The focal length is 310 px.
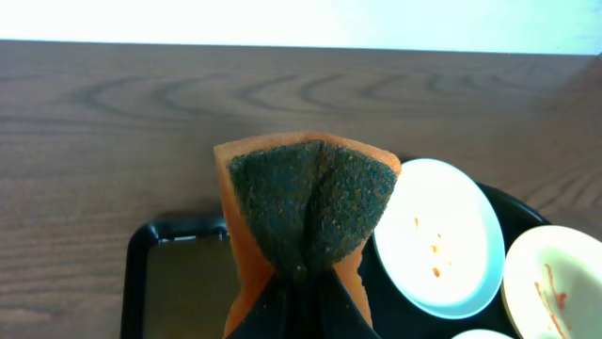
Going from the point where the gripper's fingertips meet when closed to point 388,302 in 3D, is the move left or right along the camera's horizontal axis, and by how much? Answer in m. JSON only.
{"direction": "right", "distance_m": 0.097}

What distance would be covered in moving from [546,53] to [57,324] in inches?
38.64

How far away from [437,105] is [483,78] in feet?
0.521

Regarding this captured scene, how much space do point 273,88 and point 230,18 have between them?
0.372 feet

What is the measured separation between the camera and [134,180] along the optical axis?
13.54 inches

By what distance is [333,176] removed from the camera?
0.081 m

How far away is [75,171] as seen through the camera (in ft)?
1.093

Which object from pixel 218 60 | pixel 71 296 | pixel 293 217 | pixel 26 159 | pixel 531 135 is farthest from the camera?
pixel 531 135

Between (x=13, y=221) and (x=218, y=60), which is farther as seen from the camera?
(x=218, y=60)

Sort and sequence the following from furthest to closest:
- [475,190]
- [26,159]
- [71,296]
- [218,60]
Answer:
1. [218,60]
2. [475,190]
3. [26,159]
4. [71,296]

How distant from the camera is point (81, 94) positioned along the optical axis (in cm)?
38.1

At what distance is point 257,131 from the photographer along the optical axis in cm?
41.6

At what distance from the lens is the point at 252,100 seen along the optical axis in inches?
17.33

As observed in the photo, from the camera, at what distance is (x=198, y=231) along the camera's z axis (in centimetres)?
32.3

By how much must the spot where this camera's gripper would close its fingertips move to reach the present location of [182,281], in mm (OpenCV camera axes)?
(-120, 77, 209)

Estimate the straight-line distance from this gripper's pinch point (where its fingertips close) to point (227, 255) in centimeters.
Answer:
25.0

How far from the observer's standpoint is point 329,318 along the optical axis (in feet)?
0.201

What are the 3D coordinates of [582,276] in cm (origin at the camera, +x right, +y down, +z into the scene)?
(36.0, 13.6, 39.0)

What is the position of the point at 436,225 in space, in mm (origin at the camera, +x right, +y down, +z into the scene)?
(170, 70, 388)

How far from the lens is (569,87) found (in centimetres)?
66.0

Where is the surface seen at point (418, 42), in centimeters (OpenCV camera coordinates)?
(21.5, -24.0, 57.1)

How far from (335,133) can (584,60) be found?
2.395 feet

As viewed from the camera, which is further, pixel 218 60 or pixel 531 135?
pixel 531 135

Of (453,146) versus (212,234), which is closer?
(212,234)

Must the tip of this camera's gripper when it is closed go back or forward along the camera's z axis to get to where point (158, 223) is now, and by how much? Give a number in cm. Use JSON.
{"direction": "forward", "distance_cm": 20.9}

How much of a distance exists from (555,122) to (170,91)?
689 millimetres

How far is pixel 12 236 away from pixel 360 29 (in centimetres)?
53.1
